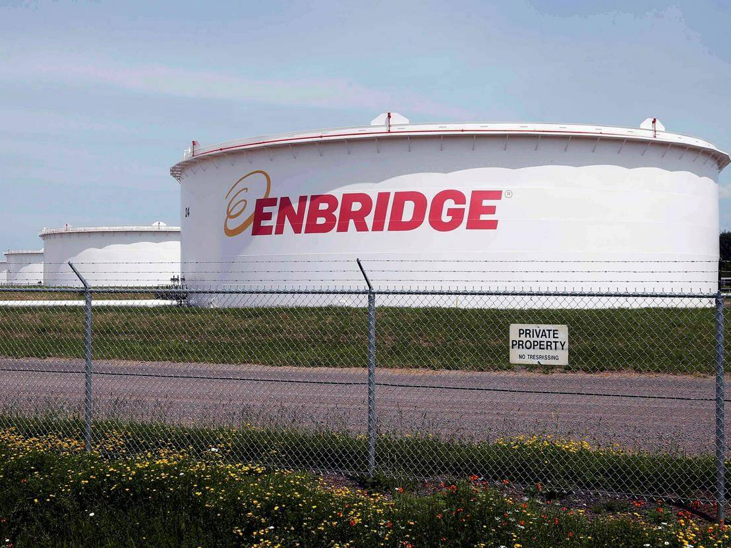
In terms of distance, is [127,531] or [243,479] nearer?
[127,531]

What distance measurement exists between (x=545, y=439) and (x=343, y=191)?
15.4 m

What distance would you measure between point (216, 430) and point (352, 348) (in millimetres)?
8752

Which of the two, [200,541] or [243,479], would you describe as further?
[243,479]

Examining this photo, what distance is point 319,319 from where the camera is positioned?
64.5 feet

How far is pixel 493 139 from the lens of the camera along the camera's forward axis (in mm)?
21951

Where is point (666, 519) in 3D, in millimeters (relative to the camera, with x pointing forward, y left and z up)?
(6120, -2470, -2014)

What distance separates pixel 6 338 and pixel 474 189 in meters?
13.6

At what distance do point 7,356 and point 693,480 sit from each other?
50.3 feet

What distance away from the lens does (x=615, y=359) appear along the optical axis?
15.6 meters

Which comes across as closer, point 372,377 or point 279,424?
point 372,377

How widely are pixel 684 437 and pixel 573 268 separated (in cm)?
1318

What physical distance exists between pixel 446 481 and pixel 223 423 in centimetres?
335

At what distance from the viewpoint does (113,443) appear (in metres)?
8.12

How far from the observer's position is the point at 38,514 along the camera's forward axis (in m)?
6.03

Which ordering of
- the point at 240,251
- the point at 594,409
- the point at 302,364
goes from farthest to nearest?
1. the point at 240,251
2. the point at 302,364
3. the point at 594,409

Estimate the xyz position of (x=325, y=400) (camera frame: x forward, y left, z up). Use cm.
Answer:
(1171, 64, -201)

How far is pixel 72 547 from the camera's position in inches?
215

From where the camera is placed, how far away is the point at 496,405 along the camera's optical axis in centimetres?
1147

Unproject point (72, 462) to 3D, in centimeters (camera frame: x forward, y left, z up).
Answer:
(692, 276, -178)

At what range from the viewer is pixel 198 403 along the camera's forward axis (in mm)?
11311

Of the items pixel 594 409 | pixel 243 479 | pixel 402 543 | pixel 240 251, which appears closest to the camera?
pixel 402 543

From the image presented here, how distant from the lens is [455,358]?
15.9m
